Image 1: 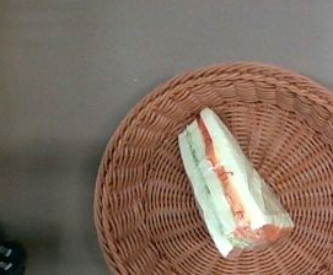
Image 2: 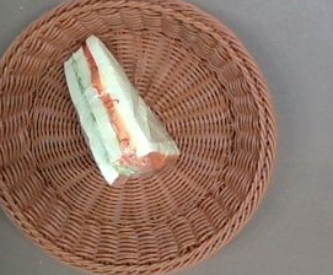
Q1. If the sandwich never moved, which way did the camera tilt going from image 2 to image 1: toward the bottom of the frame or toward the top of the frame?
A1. toward the top of the frame

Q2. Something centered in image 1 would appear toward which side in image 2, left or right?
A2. left

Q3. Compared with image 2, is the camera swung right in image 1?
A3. no

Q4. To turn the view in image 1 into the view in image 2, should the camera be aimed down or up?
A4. down

